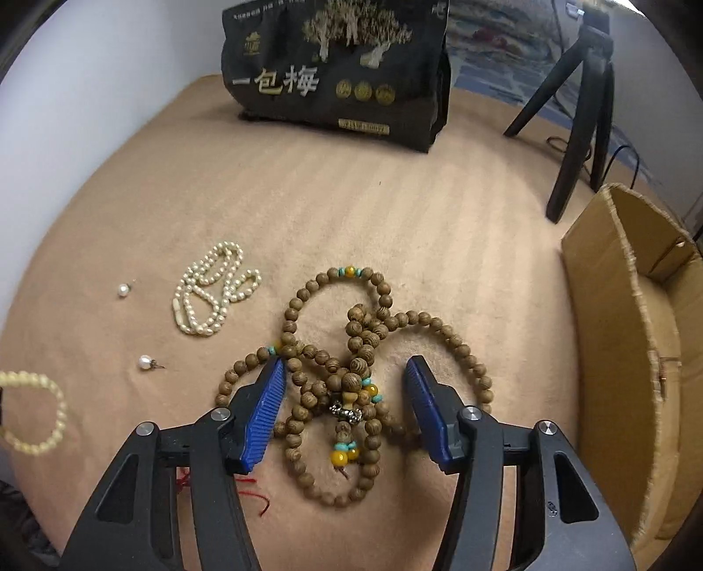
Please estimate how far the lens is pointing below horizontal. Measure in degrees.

60

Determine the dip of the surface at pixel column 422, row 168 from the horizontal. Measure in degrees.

0

